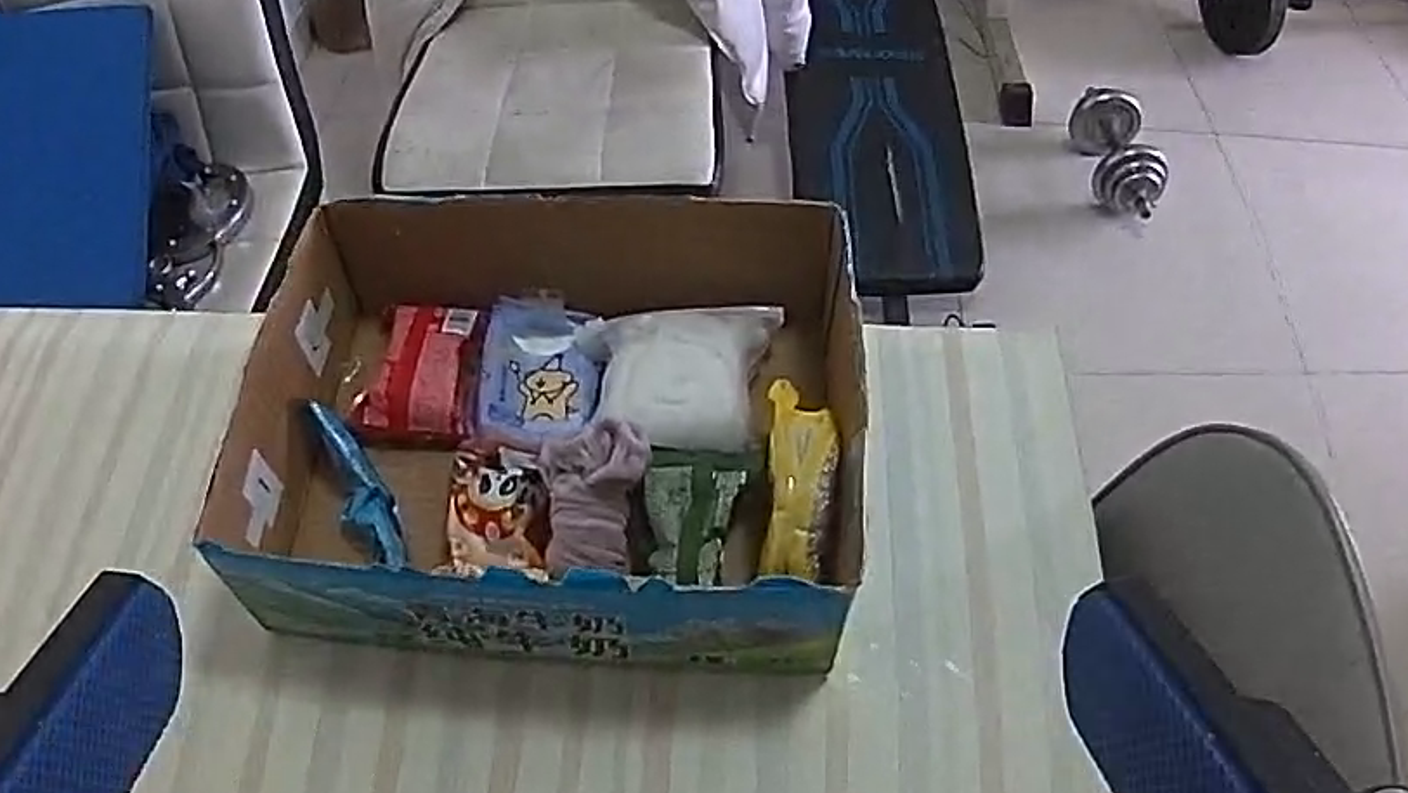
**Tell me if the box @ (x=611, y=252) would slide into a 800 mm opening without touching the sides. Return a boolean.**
true

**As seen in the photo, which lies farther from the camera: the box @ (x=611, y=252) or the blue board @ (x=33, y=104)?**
the blue board

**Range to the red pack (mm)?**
about 643 mm

